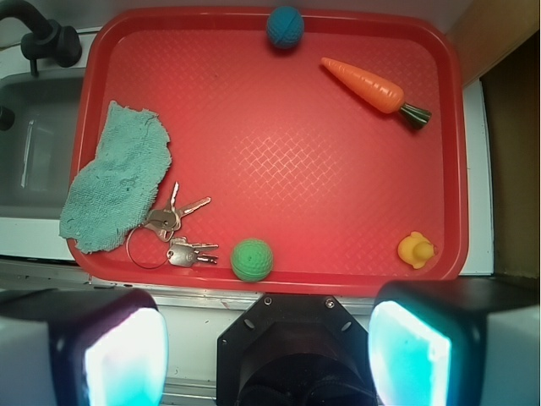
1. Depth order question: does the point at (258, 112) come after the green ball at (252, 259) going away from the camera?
Yes
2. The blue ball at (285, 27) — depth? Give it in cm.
Roughly 29.8cm from the viewpoint.
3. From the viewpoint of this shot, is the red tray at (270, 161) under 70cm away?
Yes
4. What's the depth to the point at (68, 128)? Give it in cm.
Depth: 33.9cm.
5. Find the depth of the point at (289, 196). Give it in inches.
Approximately 11.9in.
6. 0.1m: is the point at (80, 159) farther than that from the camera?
Yes
